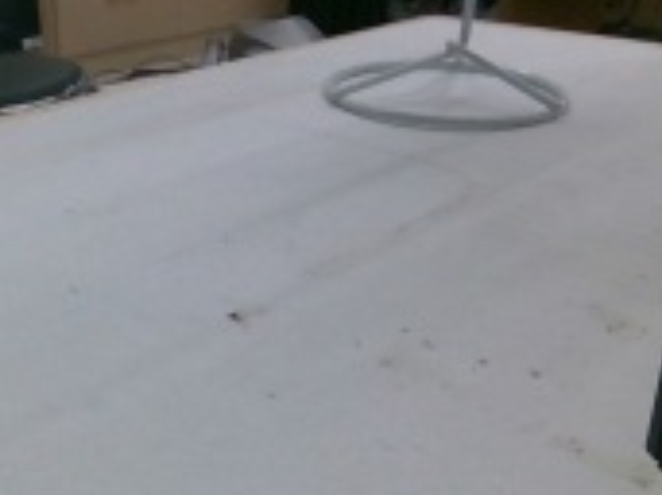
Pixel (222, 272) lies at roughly 29.7 cm from the camera.
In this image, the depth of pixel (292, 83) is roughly 53.0 cm.
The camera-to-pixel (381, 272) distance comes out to 30.4 cm.
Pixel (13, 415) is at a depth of 21.4 cm.
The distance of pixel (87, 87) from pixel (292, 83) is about 87.3 cm.
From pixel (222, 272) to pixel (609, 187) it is 18.5 cm.
